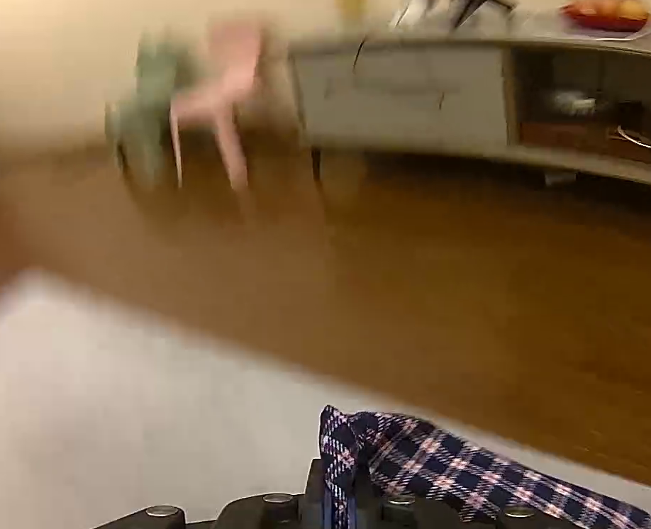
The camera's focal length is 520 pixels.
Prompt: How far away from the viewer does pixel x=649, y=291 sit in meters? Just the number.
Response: 0.91

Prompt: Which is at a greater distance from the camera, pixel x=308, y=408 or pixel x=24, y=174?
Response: pixel x=24, y=174

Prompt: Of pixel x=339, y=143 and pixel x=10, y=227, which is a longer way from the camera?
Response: pixel x=10, y=227

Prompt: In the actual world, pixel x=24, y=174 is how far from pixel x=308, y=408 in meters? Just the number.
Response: 3.08

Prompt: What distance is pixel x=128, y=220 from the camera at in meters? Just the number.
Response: 1.75

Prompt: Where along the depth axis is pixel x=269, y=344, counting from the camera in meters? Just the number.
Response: 1.06

